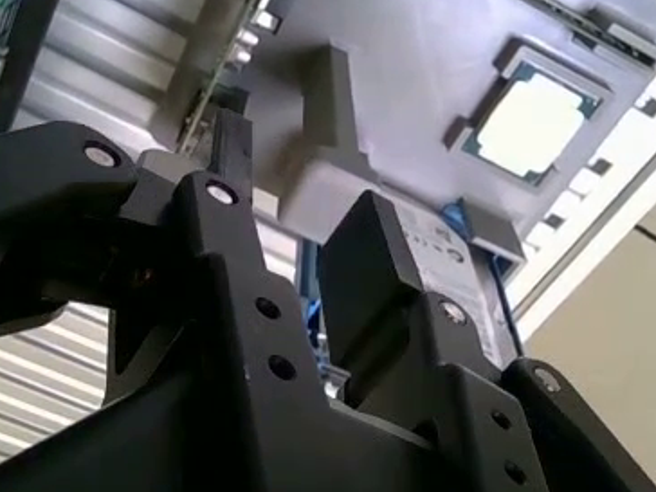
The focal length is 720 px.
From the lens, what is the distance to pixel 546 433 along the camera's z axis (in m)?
0.109

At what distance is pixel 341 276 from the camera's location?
0.471ft

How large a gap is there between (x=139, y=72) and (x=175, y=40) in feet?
0.086

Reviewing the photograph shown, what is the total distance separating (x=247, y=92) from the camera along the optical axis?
1.180 feet

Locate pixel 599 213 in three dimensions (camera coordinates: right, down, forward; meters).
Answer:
(0.153, -0.019, 0.417)

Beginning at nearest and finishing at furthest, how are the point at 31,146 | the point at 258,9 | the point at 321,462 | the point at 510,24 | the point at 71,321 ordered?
the point at 321,462 < the point at 31,146 < the point at 258,9 < the point at 510,24 < the point at 71,321

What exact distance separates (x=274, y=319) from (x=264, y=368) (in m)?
0.010

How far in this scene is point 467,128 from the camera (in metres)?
0.362

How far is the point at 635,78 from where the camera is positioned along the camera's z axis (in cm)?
36.2

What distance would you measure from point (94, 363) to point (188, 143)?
23.8 cm

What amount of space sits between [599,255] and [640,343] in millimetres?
1267

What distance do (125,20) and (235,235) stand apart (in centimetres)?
28.2

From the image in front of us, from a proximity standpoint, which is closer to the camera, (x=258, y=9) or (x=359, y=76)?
(x=258, y=9)

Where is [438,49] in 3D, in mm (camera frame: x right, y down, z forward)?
(54, -97, 352)

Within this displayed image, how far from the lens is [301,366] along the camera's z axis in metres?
0.081

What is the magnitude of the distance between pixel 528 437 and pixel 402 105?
0.950 feet

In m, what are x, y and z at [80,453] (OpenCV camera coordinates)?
(-0.023, 0.019, 0.065)

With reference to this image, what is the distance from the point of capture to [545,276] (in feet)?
1.443

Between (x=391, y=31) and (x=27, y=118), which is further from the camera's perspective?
(x=27, y=118)

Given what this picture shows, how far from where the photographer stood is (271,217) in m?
0.406

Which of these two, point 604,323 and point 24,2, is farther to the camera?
point 604,323

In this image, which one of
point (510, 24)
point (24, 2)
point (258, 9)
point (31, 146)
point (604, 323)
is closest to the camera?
point (31, 146)

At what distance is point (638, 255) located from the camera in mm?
1447
